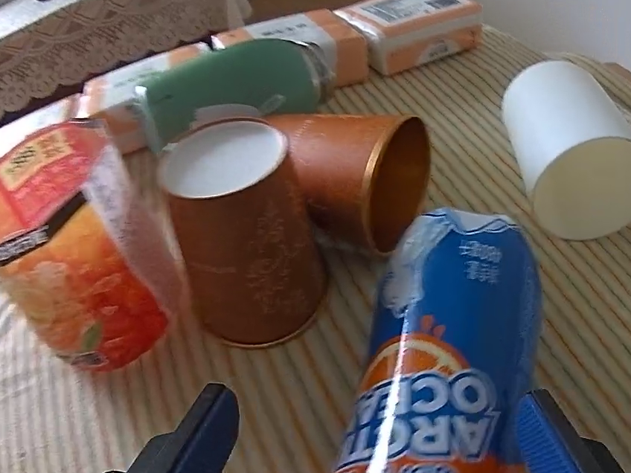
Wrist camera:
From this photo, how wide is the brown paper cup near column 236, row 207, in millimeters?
53 mm
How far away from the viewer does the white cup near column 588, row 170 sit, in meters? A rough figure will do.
0.21 m
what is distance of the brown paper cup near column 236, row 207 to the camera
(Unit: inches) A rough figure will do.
6 in
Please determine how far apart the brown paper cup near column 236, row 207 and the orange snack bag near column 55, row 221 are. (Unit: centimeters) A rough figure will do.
7 cm
